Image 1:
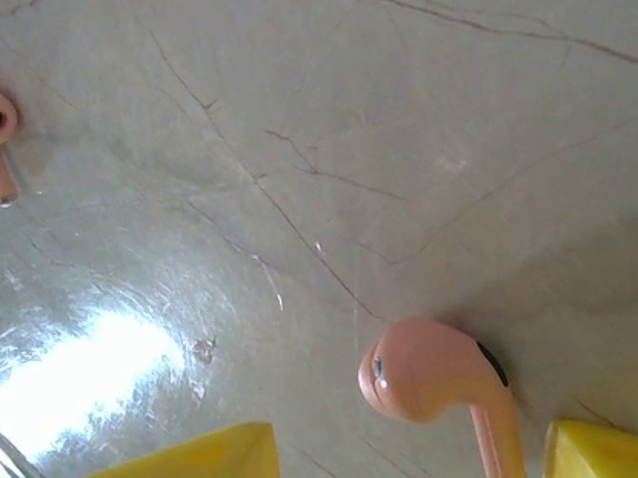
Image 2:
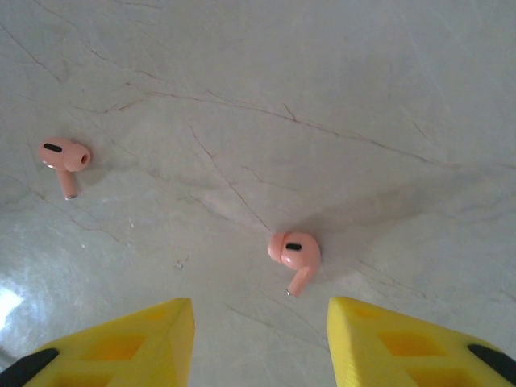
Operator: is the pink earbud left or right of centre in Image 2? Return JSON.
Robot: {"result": "left"}
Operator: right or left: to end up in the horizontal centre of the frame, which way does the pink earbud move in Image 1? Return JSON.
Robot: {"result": "left"}
